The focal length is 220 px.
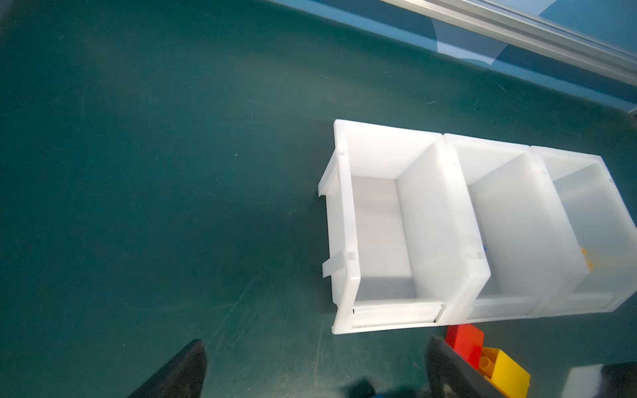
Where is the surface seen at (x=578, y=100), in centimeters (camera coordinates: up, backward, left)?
(22.6, -46.9, -55.5)

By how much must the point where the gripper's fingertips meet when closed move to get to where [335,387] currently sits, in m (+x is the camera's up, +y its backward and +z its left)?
(-0.101, -0.115, -0.021)

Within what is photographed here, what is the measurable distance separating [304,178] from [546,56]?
1.722 feet

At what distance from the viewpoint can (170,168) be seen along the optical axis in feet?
0.792

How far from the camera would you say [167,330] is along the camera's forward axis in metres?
0.195

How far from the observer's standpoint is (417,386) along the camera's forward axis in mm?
224

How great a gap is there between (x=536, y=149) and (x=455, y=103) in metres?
0.158

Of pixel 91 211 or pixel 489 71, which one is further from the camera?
pixel 489 71

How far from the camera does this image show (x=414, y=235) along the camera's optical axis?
257 mm

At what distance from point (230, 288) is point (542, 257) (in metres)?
0.325

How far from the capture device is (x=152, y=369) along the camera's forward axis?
185 mm

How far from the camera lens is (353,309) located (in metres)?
0.192

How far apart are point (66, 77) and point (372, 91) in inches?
14.99

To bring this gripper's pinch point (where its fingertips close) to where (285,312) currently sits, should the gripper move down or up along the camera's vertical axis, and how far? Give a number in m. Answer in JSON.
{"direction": "down", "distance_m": 0.040}

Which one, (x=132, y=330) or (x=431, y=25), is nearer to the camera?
(x=132, y=330)

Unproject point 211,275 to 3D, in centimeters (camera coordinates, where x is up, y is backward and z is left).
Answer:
(-5.6, -21.7, 10.1)

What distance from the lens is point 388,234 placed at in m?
0.269

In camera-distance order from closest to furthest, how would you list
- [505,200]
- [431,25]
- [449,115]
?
[505,200] < [449,115] < [431,25]

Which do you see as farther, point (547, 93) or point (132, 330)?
point (547, 93)

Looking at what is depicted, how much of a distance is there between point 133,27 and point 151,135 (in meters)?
0.160

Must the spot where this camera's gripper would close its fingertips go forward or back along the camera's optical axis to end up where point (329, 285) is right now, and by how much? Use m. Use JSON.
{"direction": "forward", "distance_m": 0.143}

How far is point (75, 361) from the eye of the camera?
0.177 meters

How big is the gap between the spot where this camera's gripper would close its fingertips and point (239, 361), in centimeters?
14.4

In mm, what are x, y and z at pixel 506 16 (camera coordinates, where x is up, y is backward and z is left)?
(295, -355, -305)

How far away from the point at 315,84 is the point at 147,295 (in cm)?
31.3

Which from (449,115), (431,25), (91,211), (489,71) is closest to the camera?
(91,211)

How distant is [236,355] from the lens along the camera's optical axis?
0.657ft
